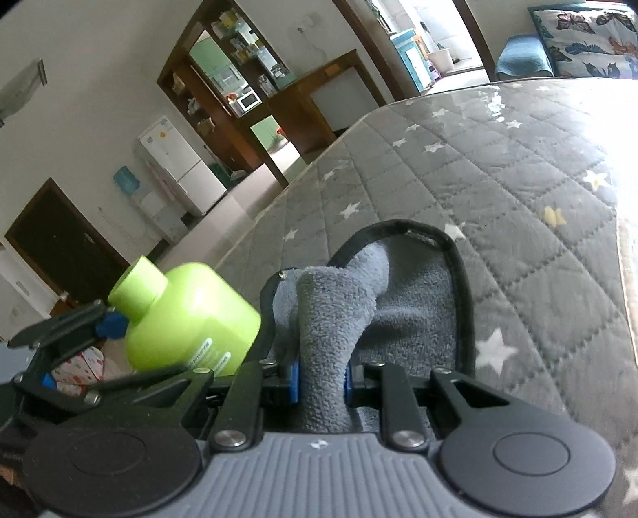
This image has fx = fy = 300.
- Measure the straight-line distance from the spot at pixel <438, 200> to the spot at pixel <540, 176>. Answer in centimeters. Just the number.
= 9
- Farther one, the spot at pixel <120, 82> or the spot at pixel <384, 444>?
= spot at pixel <120, 82>
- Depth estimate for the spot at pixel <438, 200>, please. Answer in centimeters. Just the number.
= 24
